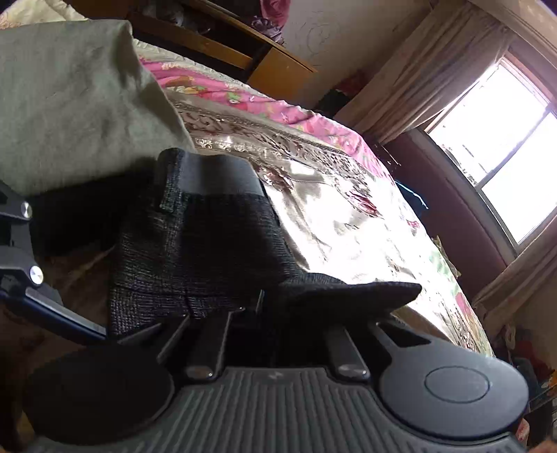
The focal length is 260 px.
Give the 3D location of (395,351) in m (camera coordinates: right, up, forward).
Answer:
(0.034, -0.032, 0.062)

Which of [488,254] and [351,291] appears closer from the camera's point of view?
[351,291]

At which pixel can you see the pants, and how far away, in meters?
(208, 244), 0.172 meters

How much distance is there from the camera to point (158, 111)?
202 mm

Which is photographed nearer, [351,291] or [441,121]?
[351,291]

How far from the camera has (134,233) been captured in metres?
0.144

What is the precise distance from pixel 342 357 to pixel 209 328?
42mm

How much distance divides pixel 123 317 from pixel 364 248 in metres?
0.386

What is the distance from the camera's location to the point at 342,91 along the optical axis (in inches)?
82.07

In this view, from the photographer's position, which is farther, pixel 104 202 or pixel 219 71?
pixel 219 71

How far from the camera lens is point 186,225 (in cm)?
16.7

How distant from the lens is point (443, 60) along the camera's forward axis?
153.8 cm

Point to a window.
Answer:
[504,156]

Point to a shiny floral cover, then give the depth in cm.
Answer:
(348,208), 49.2 cm

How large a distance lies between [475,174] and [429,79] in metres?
0.935

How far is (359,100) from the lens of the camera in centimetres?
196.4

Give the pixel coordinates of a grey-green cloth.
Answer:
[70, 87]

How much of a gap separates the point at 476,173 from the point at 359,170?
6.145ft

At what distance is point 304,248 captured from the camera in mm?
300

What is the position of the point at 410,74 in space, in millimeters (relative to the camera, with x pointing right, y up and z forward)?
(1187, 1420, 1710)

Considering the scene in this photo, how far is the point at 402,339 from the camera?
72 millimetres
